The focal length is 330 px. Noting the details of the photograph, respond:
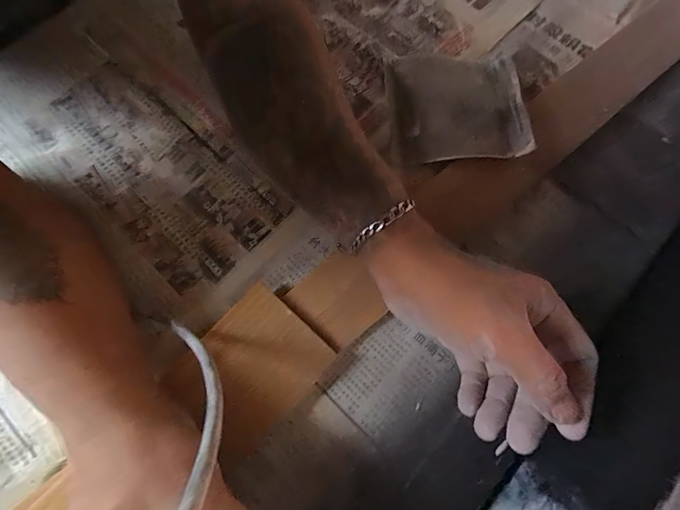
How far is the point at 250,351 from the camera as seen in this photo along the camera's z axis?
235 millimetres

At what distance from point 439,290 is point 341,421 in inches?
4.93

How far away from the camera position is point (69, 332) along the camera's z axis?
0.189m

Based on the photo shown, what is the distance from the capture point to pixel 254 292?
24.4 centimetres

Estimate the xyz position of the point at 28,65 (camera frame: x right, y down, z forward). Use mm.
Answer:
(-295, -179, 309)

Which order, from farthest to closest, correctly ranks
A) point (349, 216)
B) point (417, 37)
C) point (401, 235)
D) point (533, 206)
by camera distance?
point (417, 37) → point (533, 206) → point (349, 216) → point (401, 235)

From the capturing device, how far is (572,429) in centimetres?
17.4

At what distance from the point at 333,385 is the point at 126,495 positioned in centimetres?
13.2

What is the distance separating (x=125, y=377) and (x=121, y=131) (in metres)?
0.225

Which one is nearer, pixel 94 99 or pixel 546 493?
pixel 546 493

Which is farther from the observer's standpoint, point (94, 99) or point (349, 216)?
point (94, 99)

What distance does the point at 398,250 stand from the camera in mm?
196

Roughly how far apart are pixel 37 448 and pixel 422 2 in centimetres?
50.4

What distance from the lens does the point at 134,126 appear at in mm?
294

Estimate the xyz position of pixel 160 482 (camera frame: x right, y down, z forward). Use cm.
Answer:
(-8.3, 10.6, 15.2)

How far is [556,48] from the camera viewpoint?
331 mm

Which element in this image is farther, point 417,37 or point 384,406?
point 417,37

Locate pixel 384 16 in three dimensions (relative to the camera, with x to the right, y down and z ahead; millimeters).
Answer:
(46, -247, 339)

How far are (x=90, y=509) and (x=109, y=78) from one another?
341 mm

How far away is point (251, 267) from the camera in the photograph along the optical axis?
26.4 cm

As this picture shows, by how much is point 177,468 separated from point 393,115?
0.299 metres

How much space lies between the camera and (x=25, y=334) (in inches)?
7.14

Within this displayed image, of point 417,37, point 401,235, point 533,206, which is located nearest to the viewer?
point 401,235
